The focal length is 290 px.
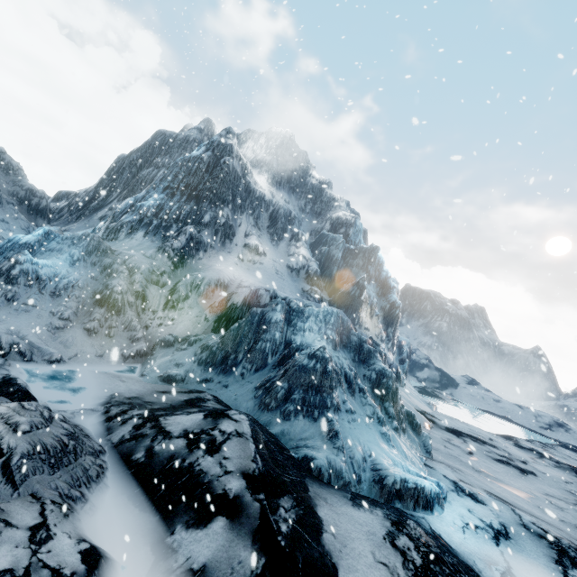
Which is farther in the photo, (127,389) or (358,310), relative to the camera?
(358,310)

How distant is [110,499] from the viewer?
5.49 m

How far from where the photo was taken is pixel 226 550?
4.74 metres

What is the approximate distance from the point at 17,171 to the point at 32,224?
7.20 metres

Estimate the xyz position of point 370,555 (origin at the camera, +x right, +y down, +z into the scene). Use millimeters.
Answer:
(1561, 5060, 5461)

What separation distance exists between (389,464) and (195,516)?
21.7 ft

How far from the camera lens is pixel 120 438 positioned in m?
6.89

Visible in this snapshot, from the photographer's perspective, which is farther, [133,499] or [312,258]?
[312,258]

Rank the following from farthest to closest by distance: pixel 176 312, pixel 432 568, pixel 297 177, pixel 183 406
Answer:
pixel 297 177, pixel 176 312, pixel 183 406, pixel 432 568

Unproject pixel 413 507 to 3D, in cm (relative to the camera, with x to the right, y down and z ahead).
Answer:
(363, 635, 838)

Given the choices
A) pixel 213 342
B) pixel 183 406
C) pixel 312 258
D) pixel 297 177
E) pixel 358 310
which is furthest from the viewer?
pixel 297 177

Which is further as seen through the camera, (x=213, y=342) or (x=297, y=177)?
(x=297, y=177)

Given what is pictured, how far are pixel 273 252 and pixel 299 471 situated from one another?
22.3 meters

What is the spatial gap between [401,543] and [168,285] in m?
14.6

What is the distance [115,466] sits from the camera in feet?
20.3

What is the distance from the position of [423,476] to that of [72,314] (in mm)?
14544

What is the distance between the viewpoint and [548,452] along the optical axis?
2217 centimetres

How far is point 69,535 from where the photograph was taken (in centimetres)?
427

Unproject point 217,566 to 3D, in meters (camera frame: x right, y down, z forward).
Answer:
(-1.11, 4.37, 4.53)

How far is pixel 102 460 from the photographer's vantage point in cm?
611

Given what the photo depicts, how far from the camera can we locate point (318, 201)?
3978 cm

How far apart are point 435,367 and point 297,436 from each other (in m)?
55.8

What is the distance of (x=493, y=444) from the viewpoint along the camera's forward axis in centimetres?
1858
